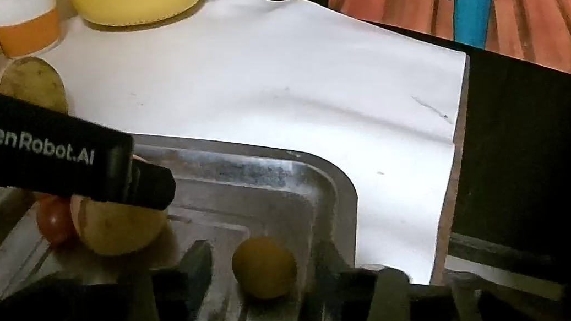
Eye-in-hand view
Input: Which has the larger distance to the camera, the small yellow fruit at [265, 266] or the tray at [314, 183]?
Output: tray
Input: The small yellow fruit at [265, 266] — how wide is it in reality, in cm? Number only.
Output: 2.7
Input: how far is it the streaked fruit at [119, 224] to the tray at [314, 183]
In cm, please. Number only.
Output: 10.6
